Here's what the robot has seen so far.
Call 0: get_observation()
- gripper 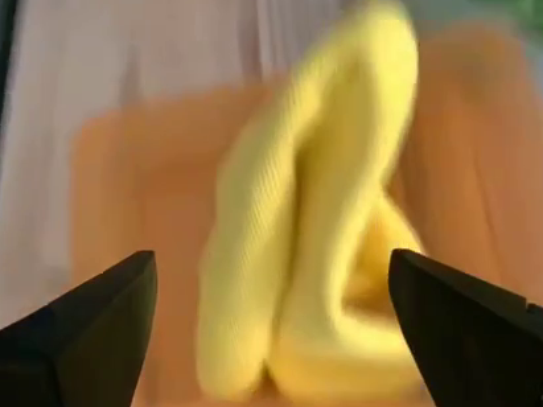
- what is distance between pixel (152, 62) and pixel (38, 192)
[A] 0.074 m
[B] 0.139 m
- B
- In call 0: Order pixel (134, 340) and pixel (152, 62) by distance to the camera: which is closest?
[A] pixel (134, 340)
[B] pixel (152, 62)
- A
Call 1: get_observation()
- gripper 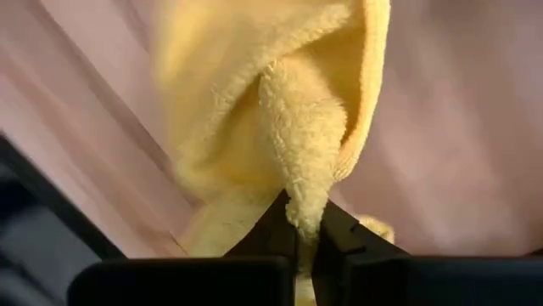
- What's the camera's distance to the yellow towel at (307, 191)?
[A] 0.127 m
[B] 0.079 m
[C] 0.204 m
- B
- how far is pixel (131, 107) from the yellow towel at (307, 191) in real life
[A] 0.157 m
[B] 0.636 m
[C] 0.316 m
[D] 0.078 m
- A
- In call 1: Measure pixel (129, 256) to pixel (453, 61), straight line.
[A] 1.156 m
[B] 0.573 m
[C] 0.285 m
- C
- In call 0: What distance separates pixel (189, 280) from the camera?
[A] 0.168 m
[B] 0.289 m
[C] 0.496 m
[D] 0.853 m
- B
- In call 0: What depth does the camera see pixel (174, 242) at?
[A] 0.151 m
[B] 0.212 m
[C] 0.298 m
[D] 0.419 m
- C
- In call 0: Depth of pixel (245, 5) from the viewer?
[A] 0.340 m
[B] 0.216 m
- A
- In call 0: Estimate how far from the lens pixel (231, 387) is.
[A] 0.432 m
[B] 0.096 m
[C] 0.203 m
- C
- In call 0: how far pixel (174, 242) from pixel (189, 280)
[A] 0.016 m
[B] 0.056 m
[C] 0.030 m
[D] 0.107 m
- C
